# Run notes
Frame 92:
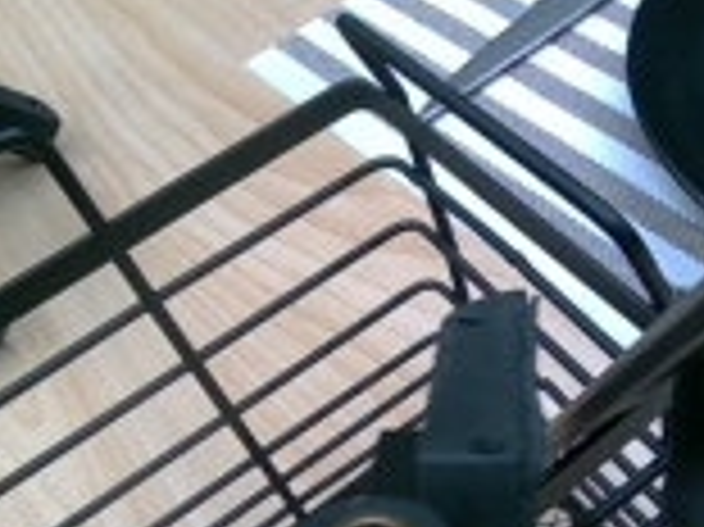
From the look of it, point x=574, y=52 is 357 mm from the camera.
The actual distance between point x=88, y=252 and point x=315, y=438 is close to 134 mm.
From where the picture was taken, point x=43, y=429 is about 309 mm away.
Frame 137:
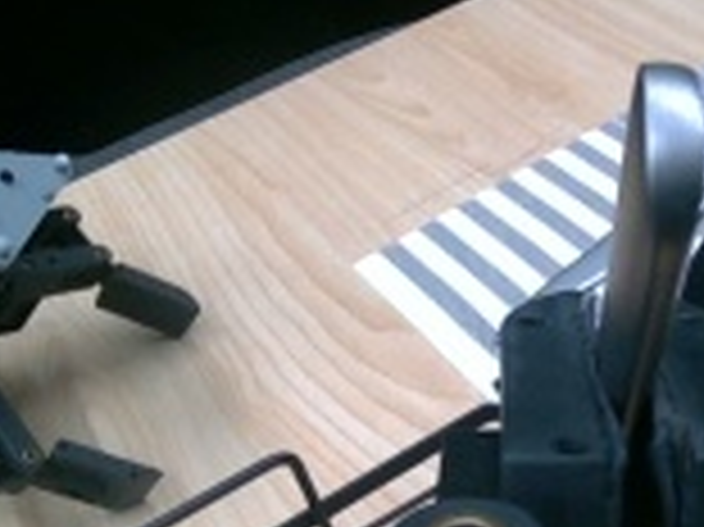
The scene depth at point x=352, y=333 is 437 mm.
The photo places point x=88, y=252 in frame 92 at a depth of 159 mm.
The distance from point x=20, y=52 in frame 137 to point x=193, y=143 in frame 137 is 820 mm.
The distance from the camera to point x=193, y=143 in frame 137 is 575 mm.
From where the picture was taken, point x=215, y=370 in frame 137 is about 439 mm away.
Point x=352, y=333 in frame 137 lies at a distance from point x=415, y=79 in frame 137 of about 199 mm.
